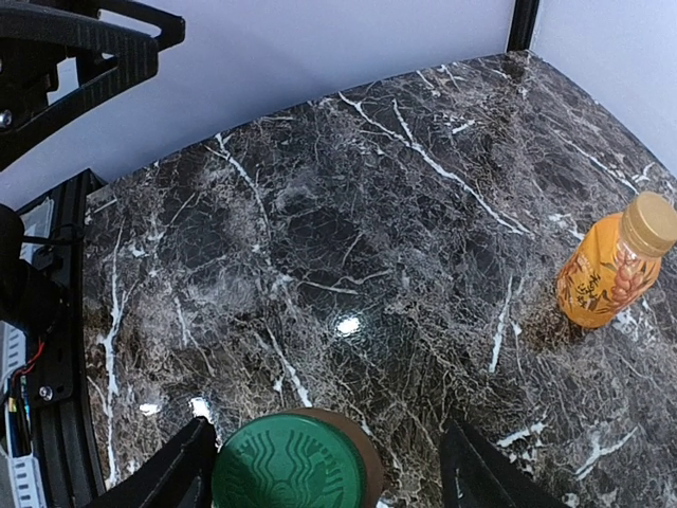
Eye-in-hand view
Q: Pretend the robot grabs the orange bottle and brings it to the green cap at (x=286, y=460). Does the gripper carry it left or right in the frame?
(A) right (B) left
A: (B)
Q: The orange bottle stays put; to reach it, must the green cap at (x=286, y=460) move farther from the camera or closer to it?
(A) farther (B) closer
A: (A)
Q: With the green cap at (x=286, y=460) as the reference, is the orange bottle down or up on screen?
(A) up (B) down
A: (A)
